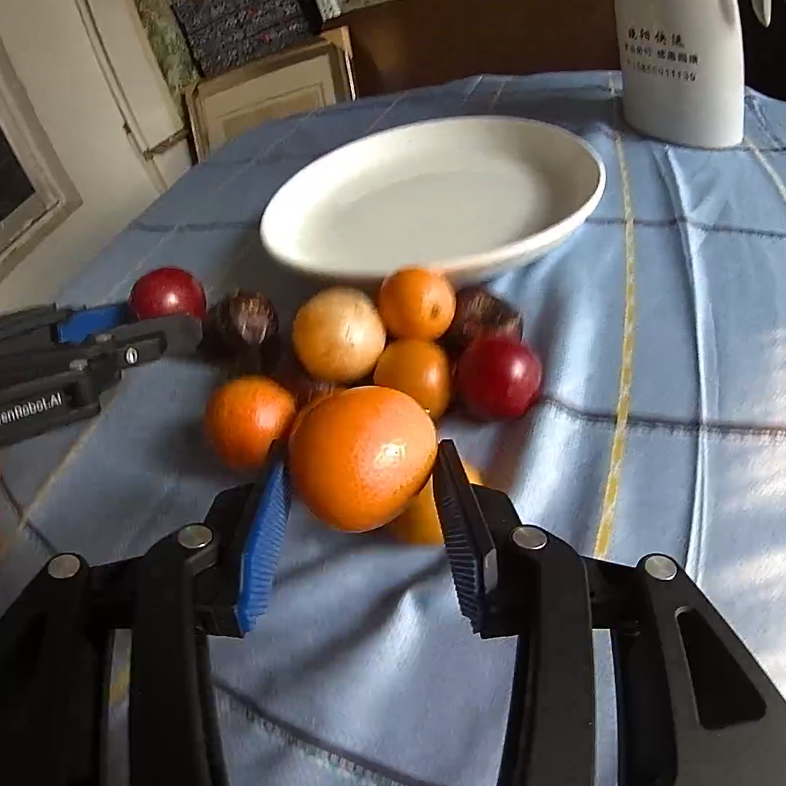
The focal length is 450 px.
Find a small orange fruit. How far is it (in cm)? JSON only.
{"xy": [363, 449], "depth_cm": 10.5}
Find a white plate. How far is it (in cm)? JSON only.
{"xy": [469, 198], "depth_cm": 33.6}
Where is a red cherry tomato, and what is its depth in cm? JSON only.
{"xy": [168, 291], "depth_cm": 19.3}
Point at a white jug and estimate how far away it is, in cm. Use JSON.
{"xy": [688, 63], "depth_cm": 26.7}
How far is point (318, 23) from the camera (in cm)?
116.7
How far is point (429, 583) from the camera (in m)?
0.150
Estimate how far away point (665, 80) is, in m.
0.296
